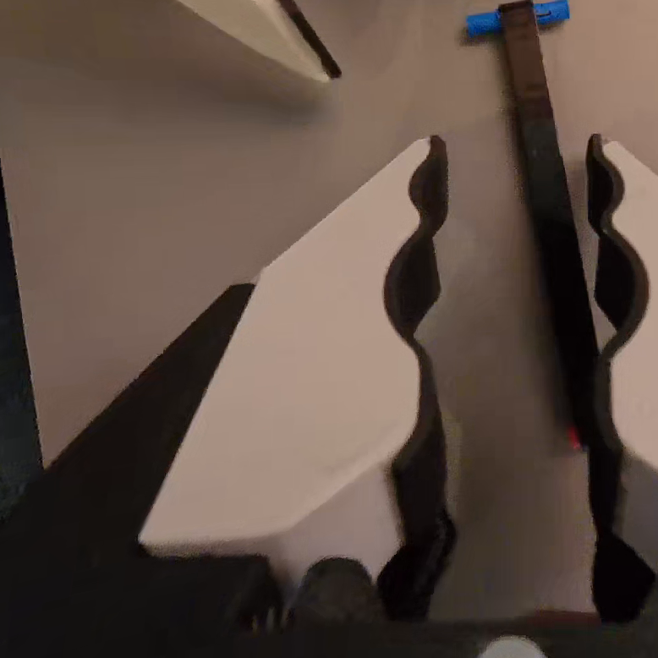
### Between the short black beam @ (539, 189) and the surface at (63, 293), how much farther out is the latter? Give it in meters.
0.035

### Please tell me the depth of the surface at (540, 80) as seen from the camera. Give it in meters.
0.141

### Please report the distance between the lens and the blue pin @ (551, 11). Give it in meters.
0.138

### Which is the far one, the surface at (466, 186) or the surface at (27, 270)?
surface at (27, 270)

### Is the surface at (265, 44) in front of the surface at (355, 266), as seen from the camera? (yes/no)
no

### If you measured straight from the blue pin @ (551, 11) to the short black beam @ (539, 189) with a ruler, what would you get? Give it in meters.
0.041

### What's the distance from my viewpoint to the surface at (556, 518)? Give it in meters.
0.157

